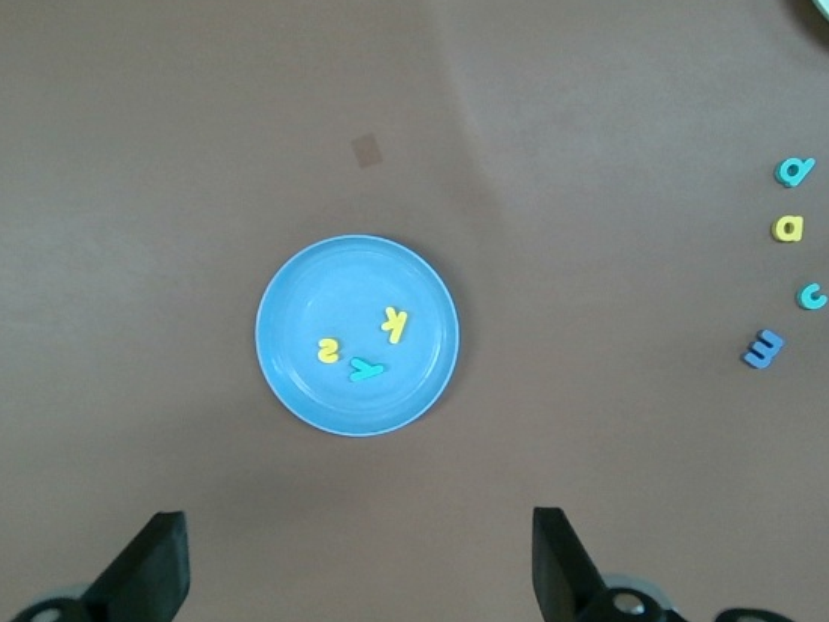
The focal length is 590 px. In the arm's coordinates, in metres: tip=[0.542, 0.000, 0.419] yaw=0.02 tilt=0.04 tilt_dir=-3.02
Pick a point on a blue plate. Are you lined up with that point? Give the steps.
Blue plate: at (356, 332)
Going straight down, the gripper lands at: (408, 323)
Error right in the picture ≈ -0.052 m
Error up in the picture ≈ -0.008 m
Picture right, in the arm's axes = (cos(yaw), sin(yaw)) = (cos(0.02), sin(0.02)) = (1.000, 0.020)
Picture up, in the arm's axes = (-sin(yaw), cos(yaw)) = (-0.020, 1.000)
Move = error right × picture right + error up × picture up = -0.052 × (1.000, 0.020) + (-0.008) × (-0.020, 1.000) = (-0.052, -0.009) m
New position = tip + move = (0.542, 0.000) + (-0.052, -0.009) = (0.490, -0.009) m
Length of the move = √((-0.052)² + (-0.009)²) = 0.053 m
Lined up (within 0.02 m)? 0.053 ≥ 0.02, so no
